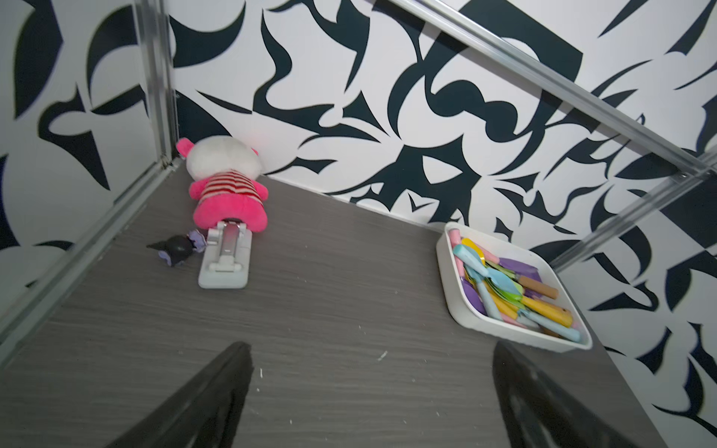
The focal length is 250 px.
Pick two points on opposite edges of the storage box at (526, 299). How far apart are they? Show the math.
Real span ≈ 35.6 cm
Endpoints: (439, 266), (583, 321)
Span in the image = √((583 − 439)² + (321 − 266)²) = 154 px
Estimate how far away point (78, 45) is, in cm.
33.0
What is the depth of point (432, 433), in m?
0.371
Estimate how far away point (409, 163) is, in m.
0.615
